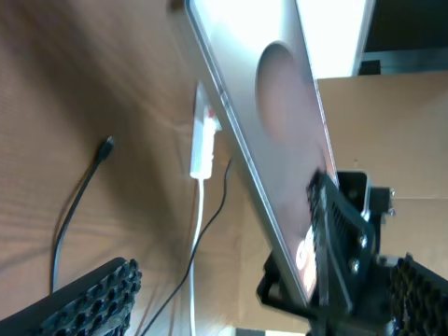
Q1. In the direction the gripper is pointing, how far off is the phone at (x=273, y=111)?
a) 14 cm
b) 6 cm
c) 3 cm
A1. b

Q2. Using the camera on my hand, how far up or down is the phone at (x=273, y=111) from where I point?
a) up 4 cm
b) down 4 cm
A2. a

